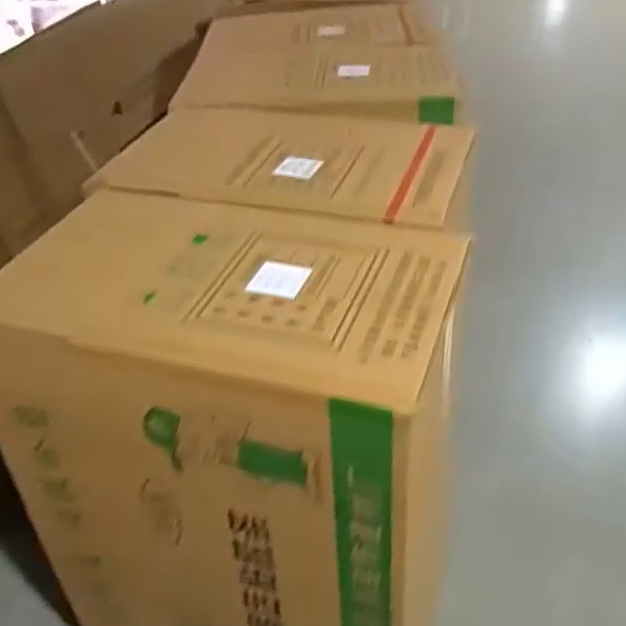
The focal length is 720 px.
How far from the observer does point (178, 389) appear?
99.3cm

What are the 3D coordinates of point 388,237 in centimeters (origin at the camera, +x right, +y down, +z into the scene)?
(12.4, -12.5, 118.6)

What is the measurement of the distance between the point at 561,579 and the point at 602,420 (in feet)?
1.808

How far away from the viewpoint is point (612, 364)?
257.3 centimetres

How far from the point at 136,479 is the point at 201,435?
19.1 centimetres

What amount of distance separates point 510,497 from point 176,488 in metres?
1.730

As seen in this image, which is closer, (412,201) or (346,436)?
(346,436)

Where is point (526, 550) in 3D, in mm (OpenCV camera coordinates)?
(722, 803, 2446)

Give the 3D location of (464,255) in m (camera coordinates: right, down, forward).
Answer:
(0.240, -0.092, 1.139)

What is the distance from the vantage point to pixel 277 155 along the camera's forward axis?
1.457m

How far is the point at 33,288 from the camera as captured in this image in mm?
1018

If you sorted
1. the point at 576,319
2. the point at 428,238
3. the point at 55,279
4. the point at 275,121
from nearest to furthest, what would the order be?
the point at 55,279 < the point at 428,238 < the point at 275,121 < the point at 576,319

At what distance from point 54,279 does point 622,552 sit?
6.631 feet

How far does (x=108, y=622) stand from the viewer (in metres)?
1.497

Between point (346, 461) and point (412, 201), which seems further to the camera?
point (412, 201)

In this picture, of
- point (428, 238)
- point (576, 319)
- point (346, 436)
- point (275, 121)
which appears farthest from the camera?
point (576, 319)

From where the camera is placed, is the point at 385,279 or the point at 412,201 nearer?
the point at 385,279

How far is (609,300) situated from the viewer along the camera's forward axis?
8.753 ft

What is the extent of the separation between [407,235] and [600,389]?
65.72 inches

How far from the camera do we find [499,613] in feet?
7.885

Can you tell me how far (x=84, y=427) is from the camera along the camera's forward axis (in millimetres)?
1082

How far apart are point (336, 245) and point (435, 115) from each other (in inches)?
24.96

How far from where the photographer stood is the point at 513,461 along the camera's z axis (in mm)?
2586
